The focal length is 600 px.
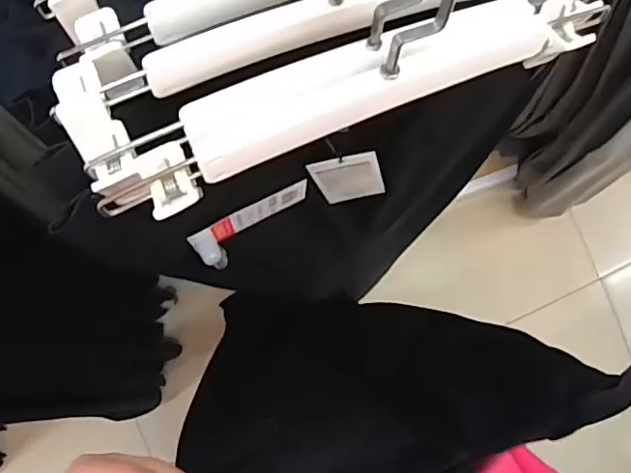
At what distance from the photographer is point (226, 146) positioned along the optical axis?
0.27 meters

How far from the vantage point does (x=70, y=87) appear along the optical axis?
0.897 ft

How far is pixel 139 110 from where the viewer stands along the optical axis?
0.29m

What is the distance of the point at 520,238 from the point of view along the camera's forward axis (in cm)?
140.0

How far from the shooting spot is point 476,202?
144.2 cm

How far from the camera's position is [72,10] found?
28.9 centimetres

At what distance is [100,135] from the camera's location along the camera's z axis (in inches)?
10.86

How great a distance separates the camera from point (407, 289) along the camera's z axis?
4.519 ft

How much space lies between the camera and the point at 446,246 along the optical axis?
1.39m
